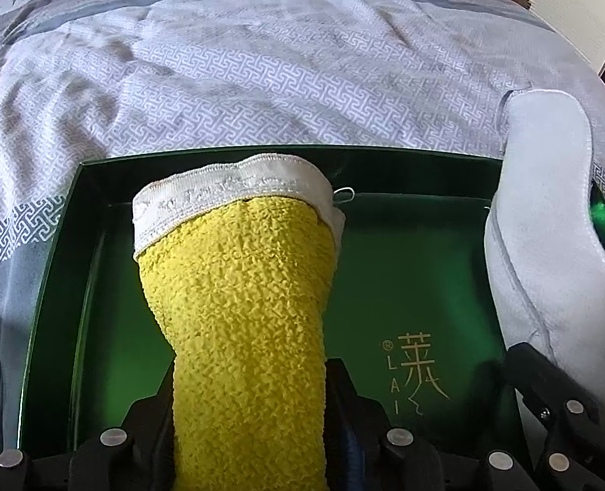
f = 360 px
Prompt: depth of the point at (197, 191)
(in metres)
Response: 0.119

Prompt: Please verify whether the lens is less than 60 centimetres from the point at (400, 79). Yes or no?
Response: Yes

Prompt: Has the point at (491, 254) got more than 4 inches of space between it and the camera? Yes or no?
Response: Yes

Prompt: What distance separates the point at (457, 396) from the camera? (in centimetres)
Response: 13.3

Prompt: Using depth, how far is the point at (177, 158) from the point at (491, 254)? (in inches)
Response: 5.7

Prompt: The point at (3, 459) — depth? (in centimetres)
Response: 4.9

